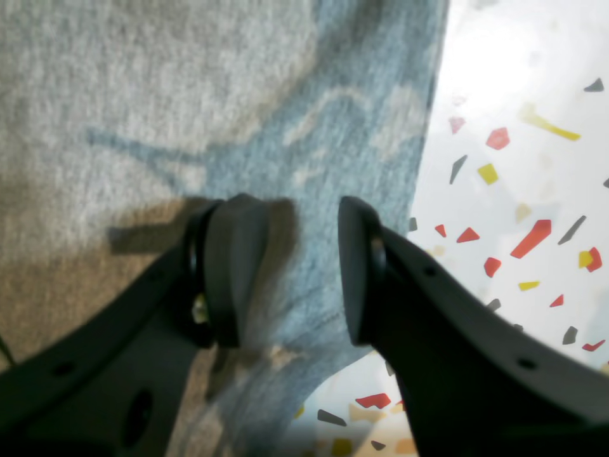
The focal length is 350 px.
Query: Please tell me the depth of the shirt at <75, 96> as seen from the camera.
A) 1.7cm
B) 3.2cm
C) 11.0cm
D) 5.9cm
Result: C) 11.0cm
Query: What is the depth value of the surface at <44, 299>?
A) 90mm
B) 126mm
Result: B) 126mm
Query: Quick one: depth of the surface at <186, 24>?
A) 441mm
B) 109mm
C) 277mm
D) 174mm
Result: B) 109mm
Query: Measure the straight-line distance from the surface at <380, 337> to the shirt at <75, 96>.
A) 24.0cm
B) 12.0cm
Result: B) 12.0cm
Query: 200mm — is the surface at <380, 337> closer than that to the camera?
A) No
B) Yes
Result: B) Yes
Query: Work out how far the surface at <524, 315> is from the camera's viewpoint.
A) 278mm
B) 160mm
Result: B) 160mm
